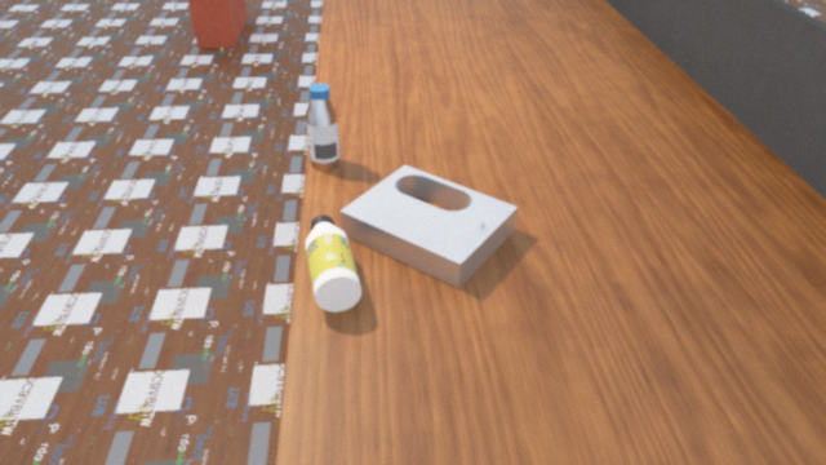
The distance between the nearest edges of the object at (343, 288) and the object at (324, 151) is 7 in.
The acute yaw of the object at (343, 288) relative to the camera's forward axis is 15°.
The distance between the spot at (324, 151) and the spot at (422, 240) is 11 in.
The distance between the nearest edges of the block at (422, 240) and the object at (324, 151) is 5 in.
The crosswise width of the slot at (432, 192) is 2 in.
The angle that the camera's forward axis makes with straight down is 53°.
